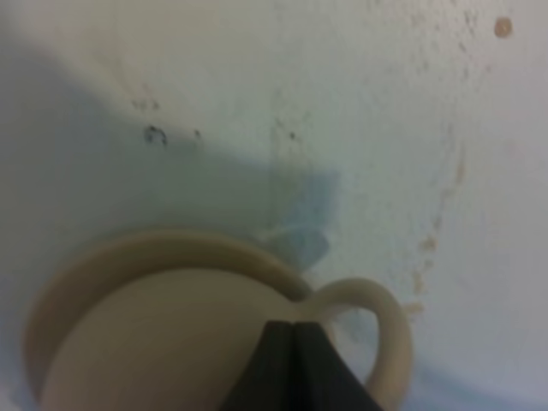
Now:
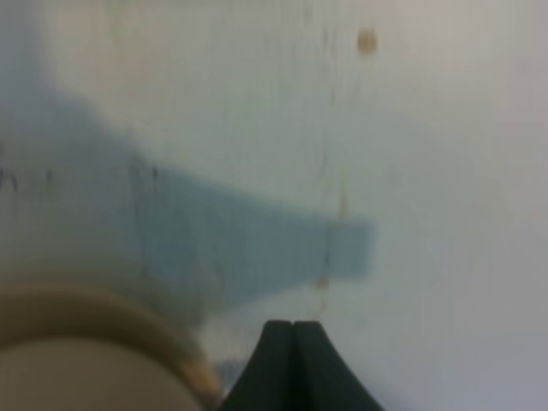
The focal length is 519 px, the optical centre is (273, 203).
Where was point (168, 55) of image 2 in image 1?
[327, 40]
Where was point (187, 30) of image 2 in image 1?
[349, 18]
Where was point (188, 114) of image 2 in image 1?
[335, 95]
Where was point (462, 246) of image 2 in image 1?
out of view
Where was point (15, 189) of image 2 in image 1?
[170, 157]
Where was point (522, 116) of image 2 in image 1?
out of view
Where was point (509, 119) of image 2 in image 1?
out of view
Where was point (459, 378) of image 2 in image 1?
[533, 345]
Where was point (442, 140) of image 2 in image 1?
out of view
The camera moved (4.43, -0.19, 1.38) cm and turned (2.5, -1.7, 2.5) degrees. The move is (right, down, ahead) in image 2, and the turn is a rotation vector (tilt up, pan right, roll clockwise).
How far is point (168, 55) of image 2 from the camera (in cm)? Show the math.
Match in image 1: (327, 40)
Lens distortion: small
Without the rotation = (327, 40) rotated by (-2.5, 1.7, -2.5) degrees = (335, 62)
Shift in x = 335 − 168 = 167 px
Pixels from centre = 335 − 273 = 62 px
Depth = (focal length × move right − pixels from centre × move ahead) ÷ shift = (519 × 4.43 − 62 × 1.38) ÷ 167 = (2299.17 − 85.56) ÷ 167 = 2213.61 ÷ 167 = 13.3 cm
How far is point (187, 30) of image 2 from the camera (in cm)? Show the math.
Match in image 1: (349, 18)
Lens distortion: small
Without the rotation = (349, 18) rotated by (-2.5, 1.7, -2.5) degrees = (356, 39)
Shift in x = 356 − 187 = 169 px
Pixels from centre = 356 − 273 = 83 px
Depth = (focal length × move right − pixels from centre × move ahead) ÷ shift = (519 × 4.43 − 83 × 1.38) ÷ 169 = (2299.17 − 114.54) ÷ 169 = 2184.63 ÷ 169 = 12.9 cm
